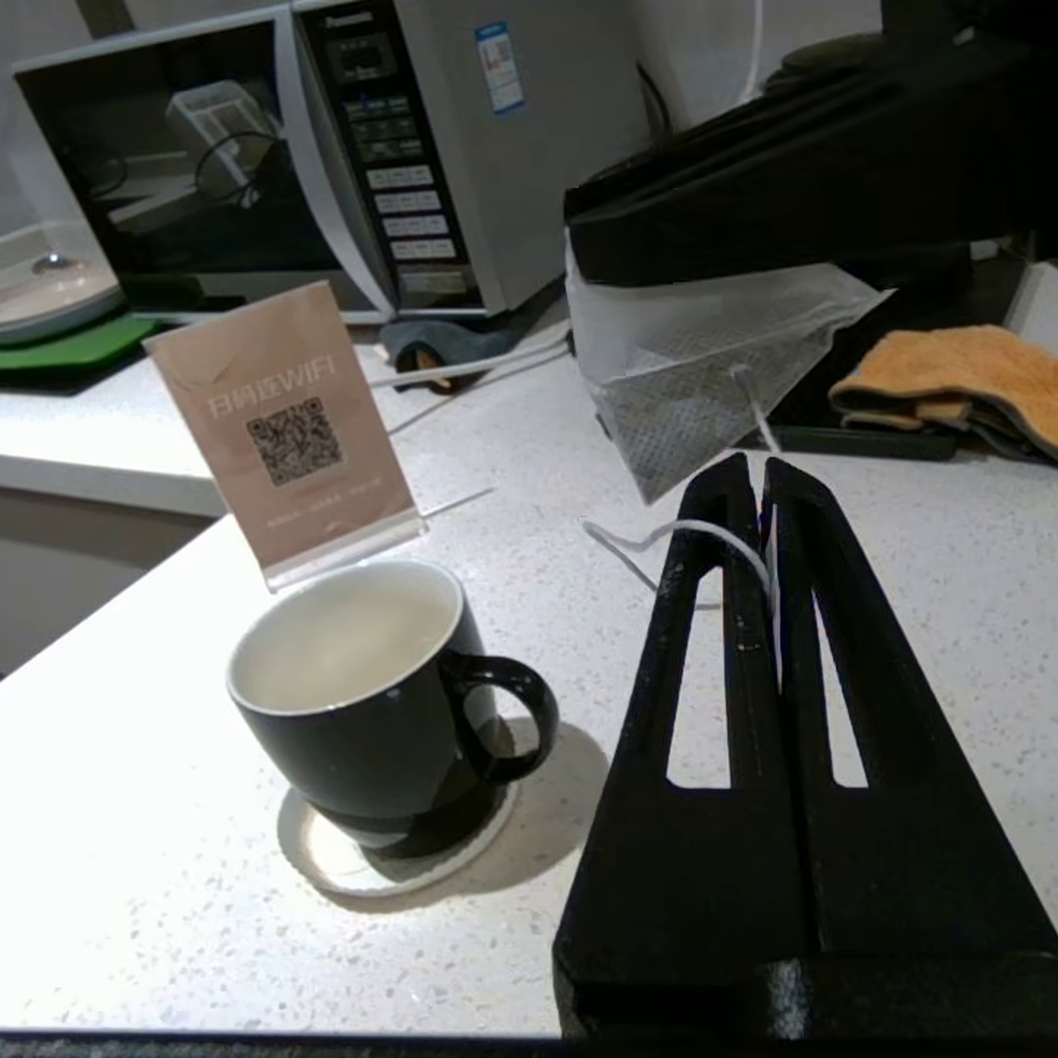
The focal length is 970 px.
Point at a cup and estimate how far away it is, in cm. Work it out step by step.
Pixel: (388, 607)
Edges: (297, 590), (488, 816)
Apparent size = √((488 − 297)² + (816 − 590)²) = 296 px
Physical size ≈ 12.1 cm
Depth = focal length × physical size ÷ apparent size = 970 × 12.1 ÷ 296 = 39.7 cm
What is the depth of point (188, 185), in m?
0.88
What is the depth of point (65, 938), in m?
0.39
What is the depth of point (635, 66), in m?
0.95
